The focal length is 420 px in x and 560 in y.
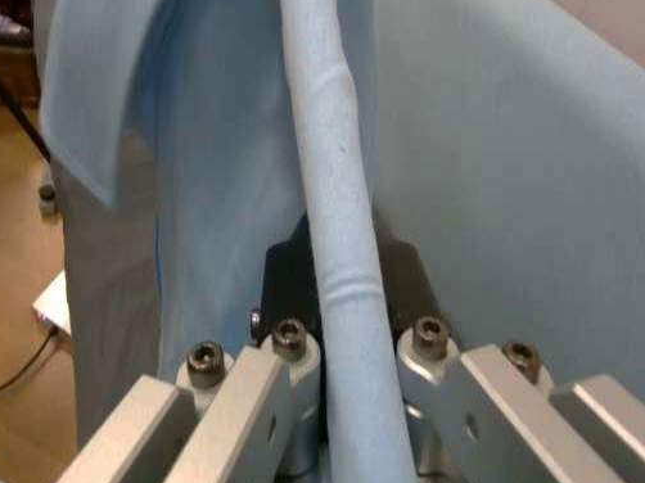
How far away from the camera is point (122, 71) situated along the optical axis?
145mm

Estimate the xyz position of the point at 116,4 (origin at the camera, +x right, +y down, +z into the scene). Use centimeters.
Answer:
(-7.3, -6.3, 14.2)

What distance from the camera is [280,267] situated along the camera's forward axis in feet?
0.400

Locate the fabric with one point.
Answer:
(337, 186)

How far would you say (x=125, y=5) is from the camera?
141 mm

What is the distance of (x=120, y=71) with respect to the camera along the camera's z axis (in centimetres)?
14.5

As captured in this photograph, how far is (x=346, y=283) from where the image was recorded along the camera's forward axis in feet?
0.335

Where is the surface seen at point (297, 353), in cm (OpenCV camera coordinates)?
(-0.6, 1.9, 9.6)

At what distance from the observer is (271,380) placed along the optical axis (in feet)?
0.264

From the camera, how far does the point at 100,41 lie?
0.144 metres

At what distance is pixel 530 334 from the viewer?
0.626 metres
